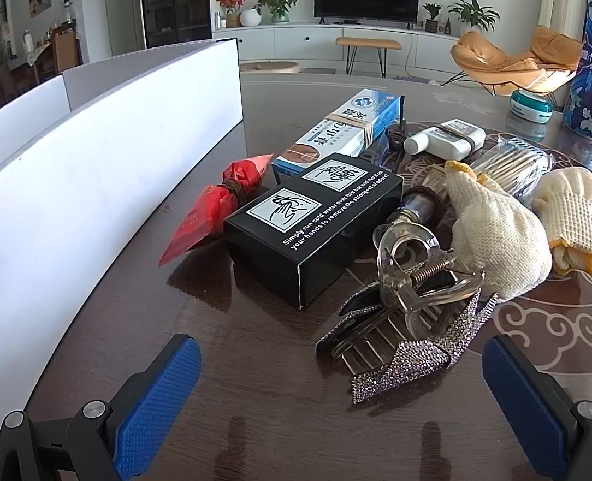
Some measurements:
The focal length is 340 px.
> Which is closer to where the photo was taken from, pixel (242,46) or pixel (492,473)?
pixel (492,473)
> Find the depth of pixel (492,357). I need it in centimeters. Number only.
9.4
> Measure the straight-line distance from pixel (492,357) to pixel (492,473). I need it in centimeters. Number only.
6.2
